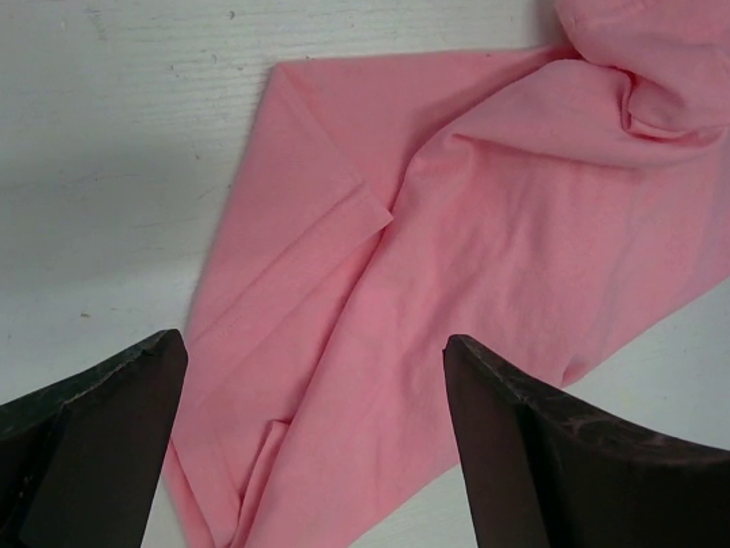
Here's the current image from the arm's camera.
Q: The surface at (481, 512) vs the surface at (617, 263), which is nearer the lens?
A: the surface at (481, 512)
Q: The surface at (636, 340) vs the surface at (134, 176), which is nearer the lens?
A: the surface at (134, 176)
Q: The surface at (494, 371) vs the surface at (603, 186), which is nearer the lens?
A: the surface at (494, 371)
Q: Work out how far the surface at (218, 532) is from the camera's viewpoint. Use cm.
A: 27.2 cm
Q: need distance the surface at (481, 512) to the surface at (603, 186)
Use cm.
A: 22.0 cm
